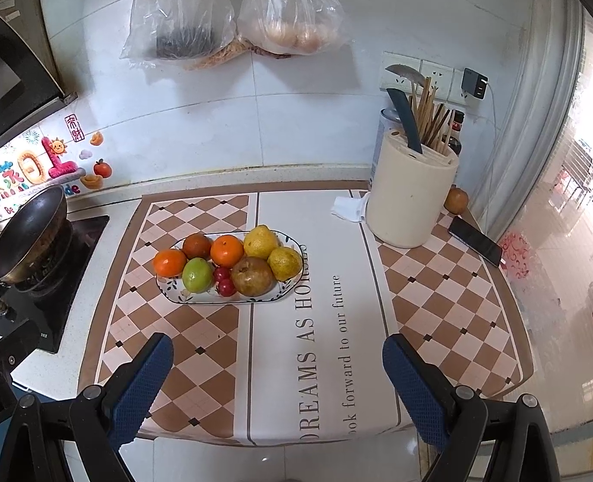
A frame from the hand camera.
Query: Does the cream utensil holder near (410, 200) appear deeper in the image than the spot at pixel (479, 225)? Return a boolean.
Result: False
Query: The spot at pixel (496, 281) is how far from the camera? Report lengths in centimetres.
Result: 46.6 centimetres.
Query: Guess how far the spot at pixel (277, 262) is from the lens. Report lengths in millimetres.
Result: 427 millimetres.
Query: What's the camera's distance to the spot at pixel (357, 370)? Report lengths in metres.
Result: 0.366 metres.
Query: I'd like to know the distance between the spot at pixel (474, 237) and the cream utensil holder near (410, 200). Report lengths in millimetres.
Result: 249 millimetres.
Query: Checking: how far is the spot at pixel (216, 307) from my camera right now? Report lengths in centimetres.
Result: 43.6 centimetres.
